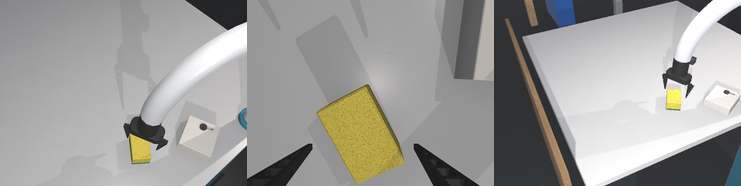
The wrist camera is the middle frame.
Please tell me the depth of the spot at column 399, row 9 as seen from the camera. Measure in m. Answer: I'd say 0.162 meters.
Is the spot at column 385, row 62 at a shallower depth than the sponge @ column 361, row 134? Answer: Nope
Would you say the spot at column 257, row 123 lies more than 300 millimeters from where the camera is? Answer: Nope
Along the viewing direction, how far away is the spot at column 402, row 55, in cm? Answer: It's roughly 16.8 centimeters from the lens.
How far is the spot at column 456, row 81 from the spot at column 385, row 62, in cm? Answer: 8.9 centimeters or so.
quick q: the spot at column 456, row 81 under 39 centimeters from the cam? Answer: Yep
